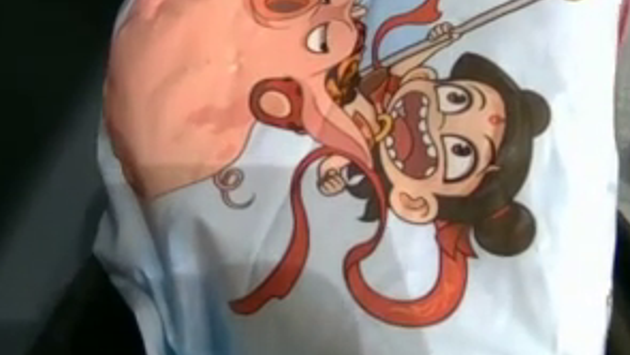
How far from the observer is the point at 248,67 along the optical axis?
0.10 metres

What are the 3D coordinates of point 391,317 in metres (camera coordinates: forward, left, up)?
(0.089, -0.010, -0.018)

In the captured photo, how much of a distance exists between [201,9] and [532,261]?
5.8 centimetres

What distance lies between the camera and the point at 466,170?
9.4cm

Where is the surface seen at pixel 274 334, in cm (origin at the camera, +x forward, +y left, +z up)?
(9.1, 0.5, -2.0)

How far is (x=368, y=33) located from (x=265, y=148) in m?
0.02

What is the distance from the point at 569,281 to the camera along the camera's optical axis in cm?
8.9

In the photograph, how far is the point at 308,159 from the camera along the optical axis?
3.81 inches

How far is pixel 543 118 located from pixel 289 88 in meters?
0.04

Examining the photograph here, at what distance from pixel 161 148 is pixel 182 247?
0.01 metres

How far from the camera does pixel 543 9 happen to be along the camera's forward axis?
0.10 meters

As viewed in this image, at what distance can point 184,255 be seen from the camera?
0.10 meters

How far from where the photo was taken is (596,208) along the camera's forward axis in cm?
9.2

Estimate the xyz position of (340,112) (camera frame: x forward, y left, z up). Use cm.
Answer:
(10.0, -0.4, 0.9)

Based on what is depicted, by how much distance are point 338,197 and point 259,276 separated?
0.01 metres

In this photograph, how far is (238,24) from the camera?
4.07 inches

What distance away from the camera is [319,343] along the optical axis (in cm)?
9.0
